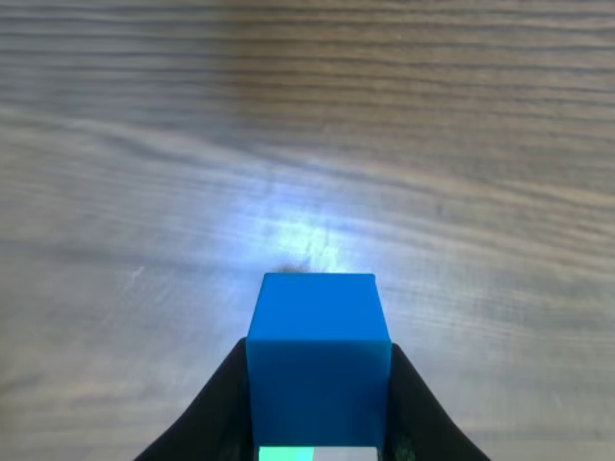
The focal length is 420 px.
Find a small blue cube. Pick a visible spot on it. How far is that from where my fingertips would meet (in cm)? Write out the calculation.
Where the fingertips would meet: at (318, 364), depth ≈ 9.9 cm
Small blue cube: at (317, 343), depth ≈ 7.5 cm
Forward = object depth - fingertip depth = 7.5 - 9.9 = -2.4 cm
Right of the fingertips ≈ 0.0 cm
Down from the fingertips ≈ -1.1 cm
Straight-line distance = √(forward² + right² + down²) = √((-2.4)² + 0.0² + (-1.1)²) = 2.6 cm
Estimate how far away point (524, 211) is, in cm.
25.2
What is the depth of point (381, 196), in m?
0.243
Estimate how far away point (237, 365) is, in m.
0.076
